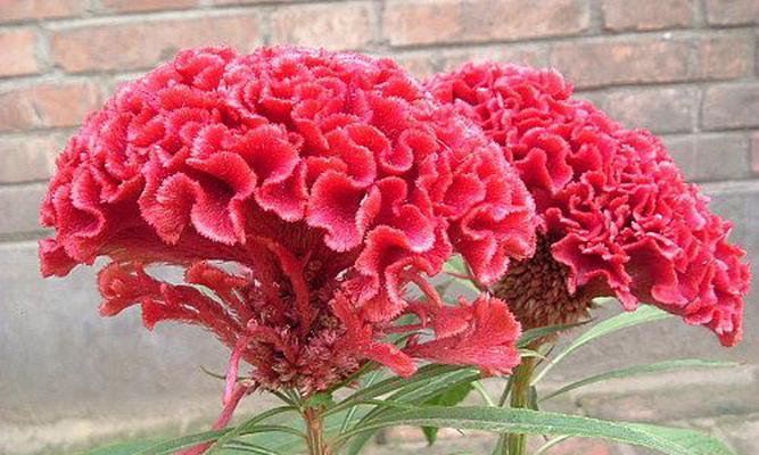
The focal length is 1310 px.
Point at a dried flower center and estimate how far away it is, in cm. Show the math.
Pixel: (542, 291)
Endpoints: (506, 273), (587, 315)
Apparent span = sqrt((587 - 506)^2 + (315 - 273)^2) = 91 px
Physical span ≈ 3.2 cm
Distance = focal length * physical span / apparent span = 1310 * 3.2 / 91 = 46.1 cm
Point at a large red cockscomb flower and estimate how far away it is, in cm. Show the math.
Pixel: (293, 211)
Endpoints: (57, 163), (528, 255)
Apparent span = sqrt((528 - 57)^2 + (255 - 163)^2) = 480 px
Physical span ≈ 13.5 cm
Distance = focal length * physical span / apparent span = 1310 * 13.5 / 480 = 36.8 cm
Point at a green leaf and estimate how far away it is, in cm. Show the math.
Pixel: (643, 370)
Endpoints: (541, 399), (736, 363)
Apparent span = sqrt((736 - 541)^2 + (399 - 363)^2) = 198 px
Physical span ≈ 8.0 cm
Distance = focal length * physical span / apparent span = 1310 * 8.0 / 198 = 52.9 cm
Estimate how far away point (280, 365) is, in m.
0.398
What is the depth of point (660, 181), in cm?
44.0
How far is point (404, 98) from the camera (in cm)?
37.6
